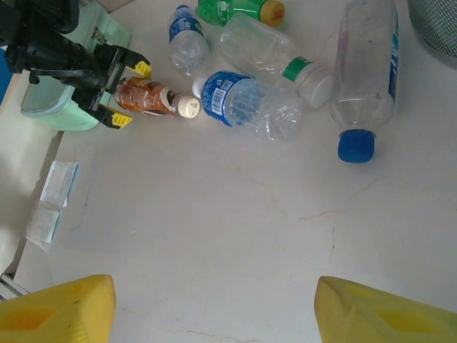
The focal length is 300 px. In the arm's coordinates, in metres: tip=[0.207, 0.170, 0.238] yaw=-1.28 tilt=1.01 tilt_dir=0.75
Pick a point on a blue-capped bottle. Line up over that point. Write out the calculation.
Blue-capped bottle: pixel (362, 103)
Spot straight below the gripper: (360, 302)
Offset right in the picture ≈ 0.040 m
Offset up in the picture ≈ 0.164 m
Picture right, in the arm's axes = (cos(yaw), sin(yaw)) = (cos(-1.28), sin(-1.28)) = (0.287, -0.958)
Picture up, in the arm's axes = (-sin(yaw), cos(yaw)) = (0.958, 0.287)
Move = offset right × picture right + offset up × picture up = 0.040 × (0.287, -0.958) + 0.164 × (0.958, 0.287) = (0.169, 0.009) m
Target = tip + move = (0.207, 0.170) + (0.169, 0.009) = (0.376, 0.179) m
Length of the move = √(0.169² + 0.009²) = 0.169 m
Lined up to begin with (within 0.02 m)? 0.169 ≥ 0.02, so no
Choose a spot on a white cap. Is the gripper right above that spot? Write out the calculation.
White cap: pixel (189, 105)
Spot straight below the gripper: (360, 302)
Offset right in the picture ≈ -0.181 m
Offset up in the picture ≈ 0.272 m
Picture right, in the arm's axes = (cos(yaw), sin(yaw)) = (cos(-1.28), sin(-1.28)) = (0.287, -0.958)
Picture up, in the arm's axes = (-sin(yaw), cos(yaw)) = (0.958, 0.287)
Move = offset right × picture right + offset up × picture up = -0.181 × (0.287, -0.958) + 0.272 × (0.958, 0.287) = (0.209, 0.251) m
Target = tip + move = (0.207, 0.170) + (0.209, 0.251) = (0.416, 0.421) m
Length of the move = √(0.209² + 0.251²) = 0.327 m
Lined up (within 0.02 m)? 0.327 ≥ 0.02, so no
